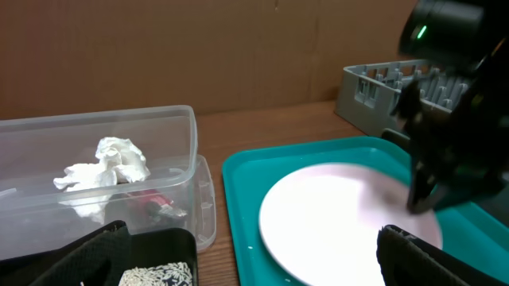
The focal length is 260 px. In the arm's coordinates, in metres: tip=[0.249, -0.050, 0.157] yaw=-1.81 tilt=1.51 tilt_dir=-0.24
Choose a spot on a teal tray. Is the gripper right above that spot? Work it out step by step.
Teal tray: pixel (475, 234)
Where the gripper would land: below the image
Gap right in the image ≈ 0.256 m
Gap up in the image ≈ 0.140 m
Image right, in the arm's axes = (cos(yaw), sin(yaw)) = (cos(-1.81), sin(-1.81)) = (-0.237, -0.972)
Image up, in the arm's axes = (-sin(yaw), cos(yaw)) = (0.972, -0.237)
Move = gap right * image right + gap up * image up = 0.256 * (-0.237, -0.972) + 0.140 * (0.972, -0.237) = (0.075, -0.282) m
Target = tip + move = (0.249, -0.050) + (0.075, -0.282) = (0.324, -0.332) m
Length of the move = sqrt(0.075^2 + (-0.282)^2) = 0.292 m
Lined up (within 0.02 m)? 0.292 >= 0.02, so no
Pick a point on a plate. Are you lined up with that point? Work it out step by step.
Plate: pixel (329, 206)
Where the gripper would land: below the image
Gap right in the image ≈ 0.097 m
Gap up in the image ≈ 0.186 m
Image right, in the arm's axes = (cos(yaw), sin(yaw)) = (cos(-1.81), sin(-1.81)) = (-0.237, -0.972)
Image up, in the arm's axes = (-sin(yaw), cos(yaw)) = (0.972, -0.237)
Move = gap right * image right + gap up * image up = 0.097 * (-0.237, -0.972) + 0.186 * (0.972, -0.237) = (0.158, -0.138) m
Target = tip + move = (0.249, -0.050) + (0.158, -0.138) = (0.407, -0.188) m
Length of the move = sqrt(0.158^2 + (-0.138)^2) = 0.210 m
Lined up (within 0.02 m)? 0.210 >= 0.02, so no
